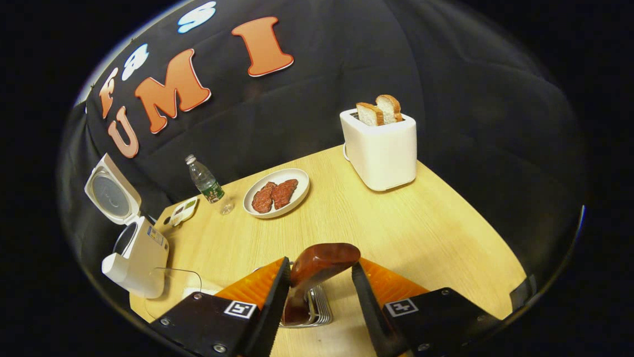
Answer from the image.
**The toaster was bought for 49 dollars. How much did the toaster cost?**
49 dollars

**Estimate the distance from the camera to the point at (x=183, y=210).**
Approx. 59.3 cm.

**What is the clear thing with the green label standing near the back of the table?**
It is a plastic bottle.

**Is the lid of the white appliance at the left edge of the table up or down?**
Its lid is up, so the appliance is open.

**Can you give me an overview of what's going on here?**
A gripper is holding a reddish-brown object over a light wooden table. On the table are a toaster with bread in it, a plate of reddish-brown meat and a few other kitchen items. Behind it hangs a dark cloth with big orange and blue letters.

